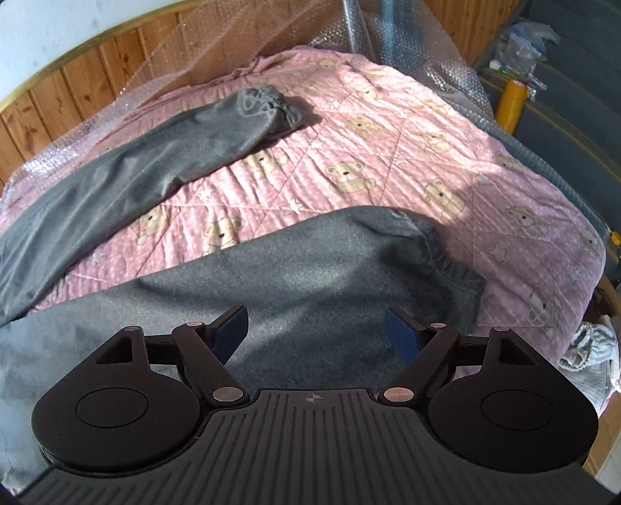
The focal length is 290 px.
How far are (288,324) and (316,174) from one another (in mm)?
201

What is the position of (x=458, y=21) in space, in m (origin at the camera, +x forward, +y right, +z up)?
(0.784, 0.568, 0.913)

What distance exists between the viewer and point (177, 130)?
424 millimetres

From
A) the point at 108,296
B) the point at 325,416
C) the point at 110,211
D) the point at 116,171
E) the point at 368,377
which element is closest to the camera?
the point at 325,416

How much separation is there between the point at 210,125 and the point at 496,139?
1.597 ft

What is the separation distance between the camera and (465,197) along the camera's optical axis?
1.120ft

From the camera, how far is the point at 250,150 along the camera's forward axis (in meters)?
0.403

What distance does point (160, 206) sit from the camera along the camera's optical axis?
0.349 metres

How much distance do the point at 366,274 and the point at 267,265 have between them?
10.0 centimetres

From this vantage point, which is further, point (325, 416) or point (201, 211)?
point (201, 211)

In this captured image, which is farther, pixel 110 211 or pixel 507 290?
pixel 110 211

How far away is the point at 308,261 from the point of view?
11.32 inches

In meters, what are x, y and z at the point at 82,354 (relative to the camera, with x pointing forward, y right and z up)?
(0.229, -0.263, -0.118)

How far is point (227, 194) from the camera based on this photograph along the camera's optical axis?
1.166 feet

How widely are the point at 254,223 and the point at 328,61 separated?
50.4 centimetres

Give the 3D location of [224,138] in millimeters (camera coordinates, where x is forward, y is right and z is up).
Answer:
(403, -141, 168)

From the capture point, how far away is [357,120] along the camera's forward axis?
0.448 metres

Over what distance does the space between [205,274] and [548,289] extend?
39.3 centimetres

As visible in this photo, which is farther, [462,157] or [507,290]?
[462,157]

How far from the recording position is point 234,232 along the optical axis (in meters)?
0.320

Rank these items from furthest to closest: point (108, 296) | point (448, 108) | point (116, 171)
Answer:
point (448, 108), point (116, 171), point (108, 296)

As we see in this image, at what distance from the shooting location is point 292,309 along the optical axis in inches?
10.40

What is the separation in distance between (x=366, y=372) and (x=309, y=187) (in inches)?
9.04
